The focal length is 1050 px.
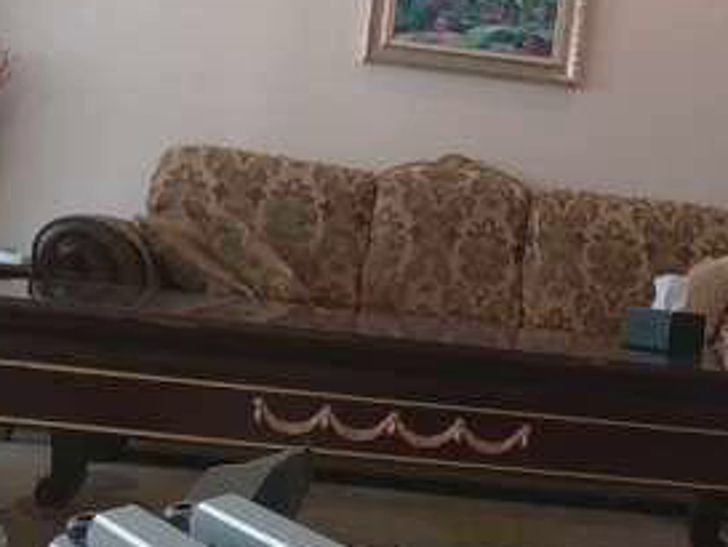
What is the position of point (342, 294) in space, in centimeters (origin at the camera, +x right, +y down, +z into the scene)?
(-6.3, 6.7, 352.9)

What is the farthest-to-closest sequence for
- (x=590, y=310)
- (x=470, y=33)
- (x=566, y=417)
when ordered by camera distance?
(x=470, y=33), (x=590, y=310), (x=566, y=417)

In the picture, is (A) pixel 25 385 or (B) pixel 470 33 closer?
(A) pixel 25 385

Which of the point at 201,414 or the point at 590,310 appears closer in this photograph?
the point at 201,414

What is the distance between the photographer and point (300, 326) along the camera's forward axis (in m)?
1.749

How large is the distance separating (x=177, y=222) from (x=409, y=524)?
1141mm

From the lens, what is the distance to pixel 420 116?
3.919m

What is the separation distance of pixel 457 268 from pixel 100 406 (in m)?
1.943

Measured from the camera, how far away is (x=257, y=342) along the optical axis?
5.761 feet

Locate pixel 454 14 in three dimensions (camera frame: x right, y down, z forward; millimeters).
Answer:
(342, -977, 3903)

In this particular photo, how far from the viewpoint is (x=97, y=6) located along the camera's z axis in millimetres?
4004

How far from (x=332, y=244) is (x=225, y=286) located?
58.9 cm

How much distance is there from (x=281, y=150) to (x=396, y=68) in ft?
1.727

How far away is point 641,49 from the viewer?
386.2cm

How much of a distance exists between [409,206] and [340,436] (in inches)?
76.22

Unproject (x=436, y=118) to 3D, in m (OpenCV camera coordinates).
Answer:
(0.273, -0.583, 3.916)

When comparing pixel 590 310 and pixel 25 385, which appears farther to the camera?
pixel 590 310

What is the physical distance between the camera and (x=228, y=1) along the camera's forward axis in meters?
3.972

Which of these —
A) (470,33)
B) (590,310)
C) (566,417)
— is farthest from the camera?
(470,33)

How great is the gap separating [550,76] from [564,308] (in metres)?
0.939

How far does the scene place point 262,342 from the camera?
175.5 cm

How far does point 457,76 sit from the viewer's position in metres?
3.911

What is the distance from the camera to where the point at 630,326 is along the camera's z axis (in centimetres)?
209.1
